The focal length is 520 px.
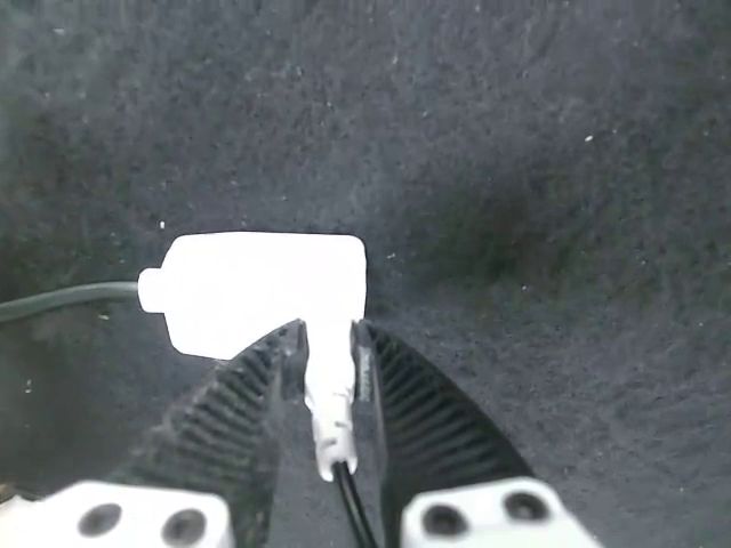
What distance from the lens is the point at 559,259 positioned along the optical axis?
0.135 m

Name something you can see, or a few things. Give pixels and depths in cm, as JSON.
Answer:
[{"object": "small white plug", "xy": [331, 394], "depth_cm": 11.7}, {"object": "white socket", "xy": [264, 292], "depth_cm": 13.6}]

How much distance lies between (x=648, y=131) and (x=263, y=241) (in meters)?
0.093

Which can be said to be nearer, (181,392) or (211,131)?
(211,131)

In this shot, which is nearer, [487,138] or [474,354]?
[487,138]

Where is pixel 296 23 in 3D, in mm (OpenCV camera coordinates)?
(-13, -49, 105)

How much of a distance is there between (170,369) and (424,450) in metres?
0.101

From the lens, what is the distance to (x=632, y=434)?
0.568 feet

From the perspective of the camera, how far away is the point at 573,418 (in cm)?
17.0

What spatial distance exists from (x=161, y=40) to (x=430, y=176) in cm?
6.5

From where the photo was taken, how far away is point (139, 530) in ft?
0.232

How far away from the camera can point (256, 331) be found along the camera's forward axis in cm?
13.9

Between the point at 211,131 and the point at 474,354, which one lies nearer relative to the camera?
the point at 211,131

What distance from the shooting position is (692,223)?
128mm

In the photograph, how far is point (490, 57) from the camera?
10.8 centimetres

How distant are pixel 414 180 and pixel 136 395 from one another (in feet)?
0.377

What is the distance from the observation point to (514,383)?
161mm

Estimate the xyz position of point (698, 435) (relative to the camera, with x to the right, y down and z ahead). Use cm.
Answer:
(11.3, 5.6, 17.3)
